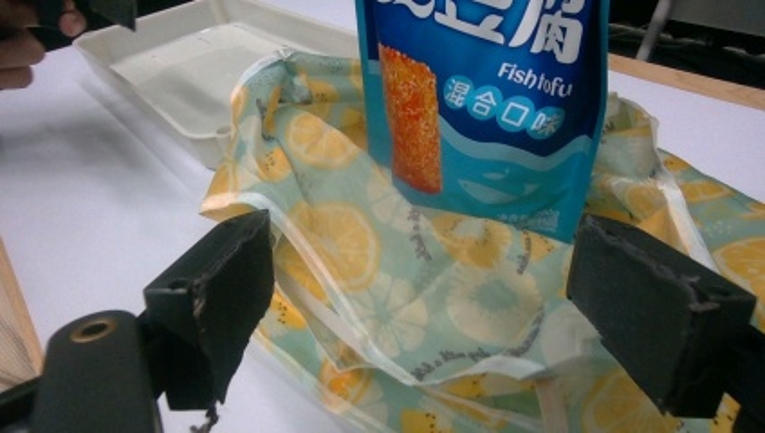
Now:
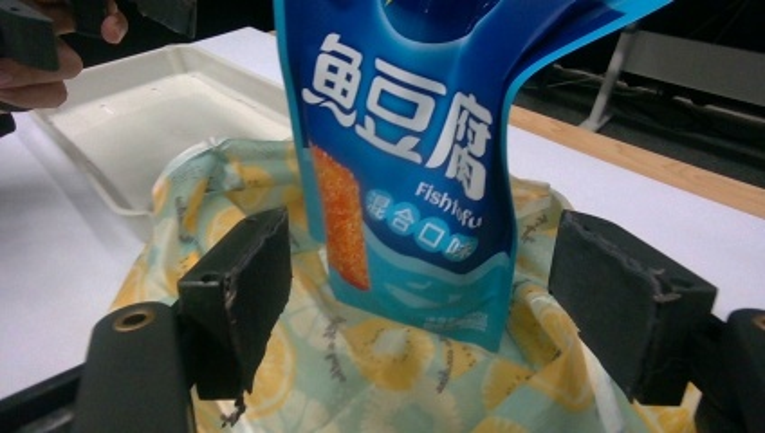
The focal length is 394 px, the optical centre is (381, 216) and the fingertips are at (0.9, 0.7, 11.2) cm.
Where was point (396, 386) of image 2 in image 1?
[480, 264]
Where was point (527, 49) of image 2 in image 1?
out of view
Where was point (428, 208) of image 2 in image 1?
[511, 88]
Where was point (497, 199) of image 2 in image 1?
[587, 64]
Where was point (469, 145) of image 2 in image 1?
[562, 6]
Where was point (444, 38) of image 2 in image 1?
out of view
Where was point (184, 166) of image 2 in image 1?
[259, 74]
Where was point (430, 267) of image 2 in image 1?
[511, 151]
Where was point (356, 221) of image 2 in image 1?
[431, 117]
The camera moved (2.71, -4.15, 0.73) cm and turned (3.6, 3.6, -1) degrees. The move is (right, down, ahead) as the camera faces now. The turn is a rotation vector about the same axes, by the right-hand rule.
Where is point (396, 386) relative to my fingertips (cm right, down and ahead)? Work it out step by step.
Same point in image 1: (480, 264)
Lens distortion: small
With the camera's turn undone = (480, 264) rotated by (-3.6, -3.6, 1) degrees = (454, 290)
Disparity in y = 290 − 386 = -96 px
Pixels from centre = 290 − 216 = 74 px
Depth = (focal length × move down − pixels from centre × move ahead) ÷ disparity = (394 × (-4.15) − 74 × 0.73) ÷ (-96) = (-1635.1 − 54.02) ÷ (-96) = -1689.12 ÷ (-96) = 17.6 cm
Right of the camera = (x − centre x) × depth ÷ focal length = (396 − 381) × 17.6 ÷ 394 = 0.7 cm
Down from the camera = (y − centre y) × depth ÷ focal length = (386 − 216) × 17.6 ÷ 394 = 7.6 cm
From the fingertips = (right, down, depth) − fingertips = (0.7, 7.6, 17.6) − (0.9, 0.7, 11.2) = (-0.2, 6.9, 6.4) cm
Is that point where the fingertips would close? no
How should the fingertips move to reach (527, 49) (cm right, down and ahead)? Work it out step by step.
Same point in image 1: out of view, so can't triangulate
Estimated depth ≈ 12.3 cm
Right of the camera = (x − centre x) × depth ÷ focal length = (527 − 381) × 12.3 ÷ 394 = 4.6 cm
Down from the camera = (y − centre y) × depth ÷ focal length = (49 − 216) × 12.3 ÷ 394 = -5.2 cm
From the fingertips = (right, down, depth) − fingertips = (4.6, -5.2, 12.3) − (0.9, 0.7, 11.2) = (3.7, -5.9, 1.1) cm
Is that point where the fingertips would close? no
